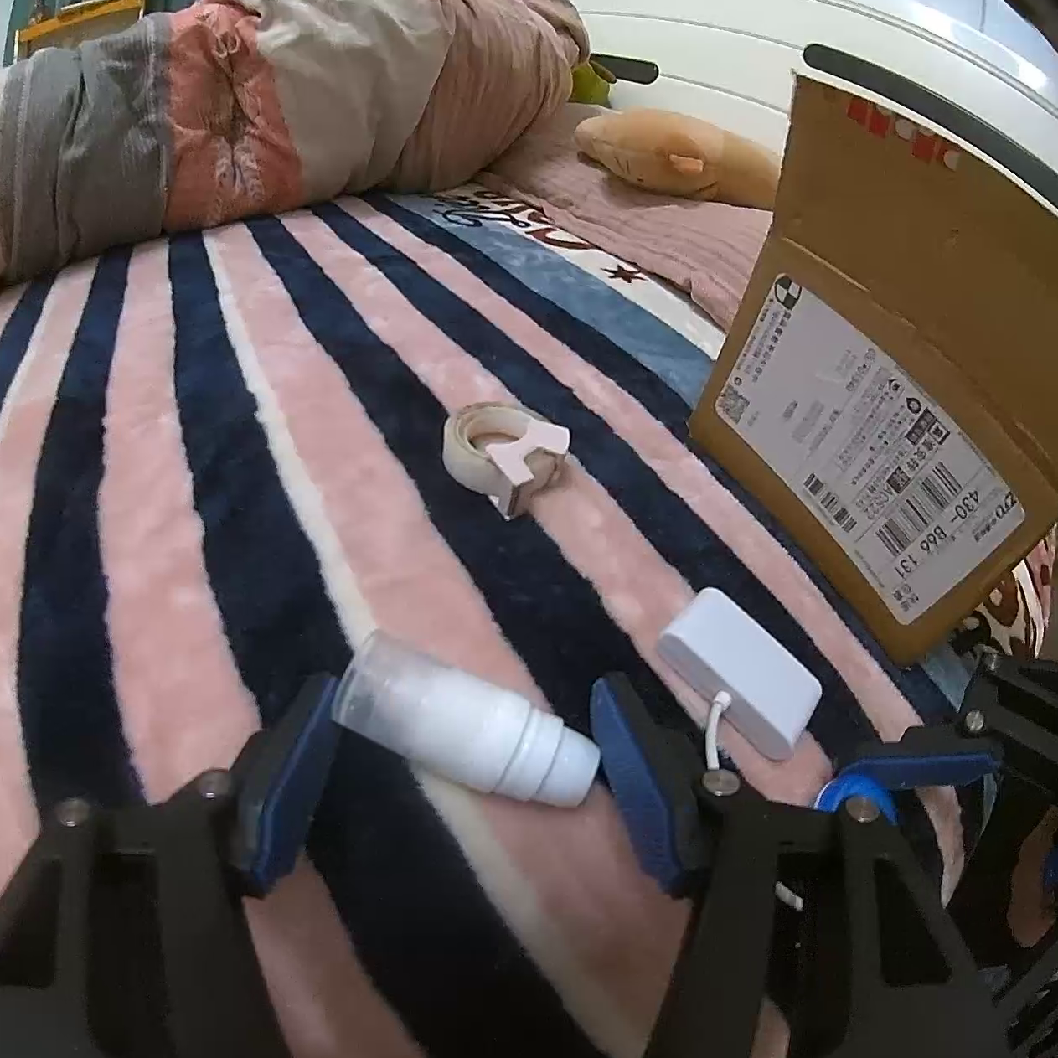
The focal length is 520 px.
> How wide must the gripper open to fit around the beige tape dispenser? Give it in inches.
1.7 inches
> Which one is closer up, the white adapter or the beige tape dispenser?
the white adapter
> distance from camera to the plush toy? Give it in inches.
12.7 inches
